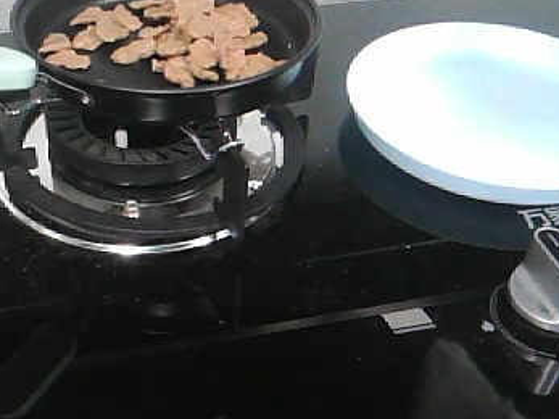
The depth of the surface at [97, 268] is 39.5 centimetres.
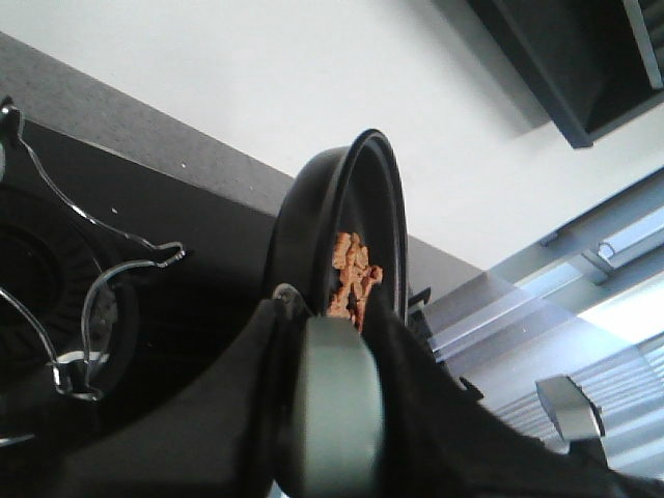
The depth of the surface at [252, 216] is 58.5 centimetres.
